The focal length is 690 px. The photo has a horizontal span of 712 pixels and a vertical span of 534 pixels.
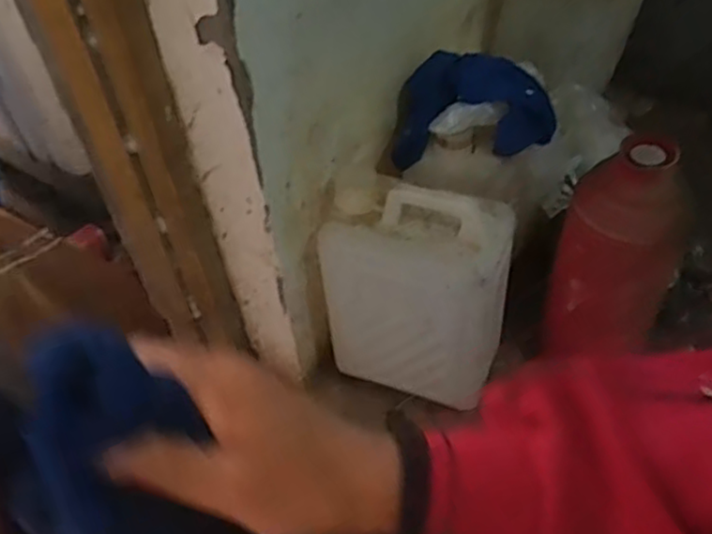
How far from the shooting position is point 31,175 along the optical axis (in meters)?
1.306

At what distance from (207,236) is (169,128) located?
0.171 m

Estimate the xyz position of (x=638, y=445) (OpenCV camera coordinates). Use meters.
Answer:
(0.117, 0.074, 0.275)

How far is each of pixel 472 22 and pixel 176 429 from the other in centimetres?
109.1

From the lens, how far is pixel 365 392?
102.9cm

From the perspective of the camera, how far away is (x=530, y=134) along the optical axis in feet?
2.998

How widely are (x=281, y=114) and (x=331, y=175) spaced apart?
0.468 ft

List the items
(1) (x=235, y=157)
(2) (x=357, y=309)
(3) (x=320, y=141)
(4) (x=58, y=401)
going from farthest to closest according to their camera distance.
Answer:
(2) (x=357, y=309) > (3) (x=320, y=141) > (1) (x=235, y=157) > (4) (x=58, y=401)

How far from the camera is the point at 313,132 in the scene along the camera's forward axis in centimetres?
81.4

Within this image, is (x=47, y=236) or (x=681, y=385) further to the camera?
(x=47, y=236)

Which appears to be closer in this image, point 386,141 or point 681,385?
point 681,385

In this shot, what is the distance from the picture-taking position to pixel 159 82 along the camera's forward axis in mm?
703

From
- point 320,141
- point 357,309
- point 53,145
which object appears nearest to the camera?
point 320,141

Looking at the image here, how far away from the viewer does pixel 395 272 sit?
81.7 centimetres

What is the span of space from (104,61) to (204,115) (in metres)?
0.103

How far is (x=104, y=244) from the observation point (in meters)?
1.263

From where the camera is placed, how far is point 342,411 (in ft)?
3.335

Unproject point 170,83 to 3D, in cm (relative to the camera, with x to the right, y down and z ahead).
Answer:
(-18.8, -18.6, 71.6)

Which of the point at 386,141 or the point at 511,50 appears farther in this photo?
the point at 511,50

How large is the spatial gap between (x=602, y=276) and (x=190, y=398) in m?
0.720

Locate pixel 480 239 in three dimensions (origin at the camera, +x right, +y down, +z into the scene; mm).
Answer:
(149, -32, 809)

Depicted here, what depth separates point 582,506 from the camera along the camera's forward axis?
0.905 ft

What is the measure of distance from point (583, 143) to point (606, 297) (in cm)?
33.2
